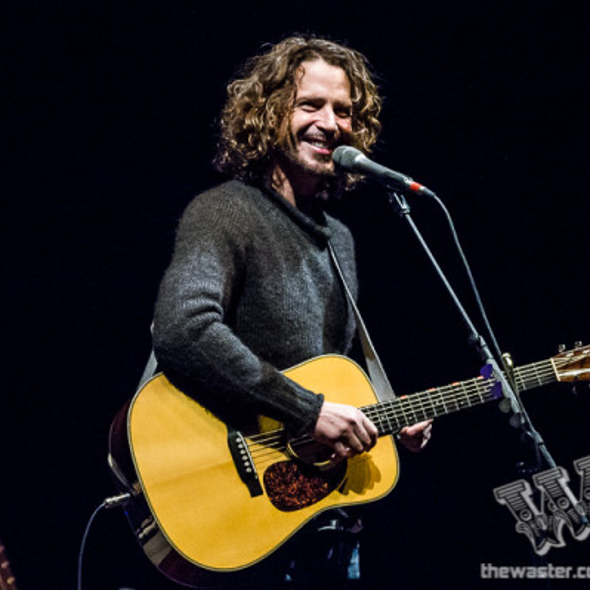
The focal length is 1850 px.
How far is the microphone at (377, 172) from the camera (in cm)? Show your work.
Opposite edges: (334, 148), (432, 197)
Physical size across the view ≈ 22.0 cm
Apparent size = √((432 − 334)² + (197 − 148)²) = 110 px
Distance = focal length × physical size / apparent size = 1850 × 22.0 / 110 = 370.0 cm
